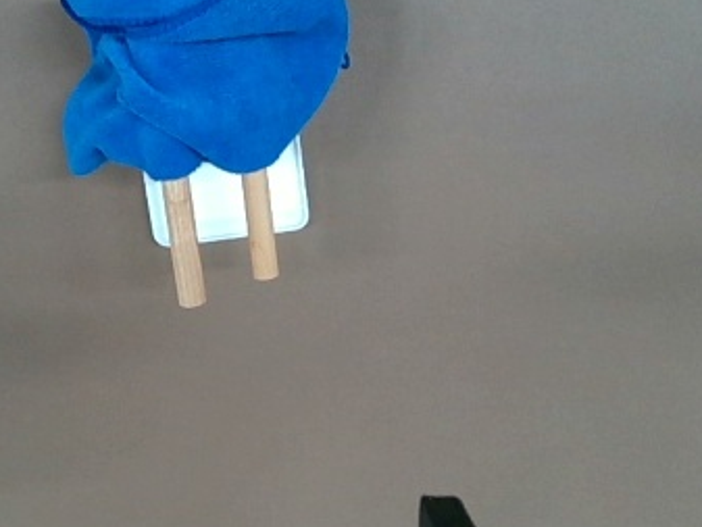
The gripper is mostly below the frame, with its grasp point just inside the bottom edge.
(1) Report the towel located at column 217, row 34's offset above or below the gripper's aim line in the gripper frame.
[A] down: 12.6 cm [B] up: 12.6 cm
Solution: [B]
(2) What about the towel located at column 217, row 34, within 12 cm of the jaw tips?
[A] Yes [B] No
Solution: [B]
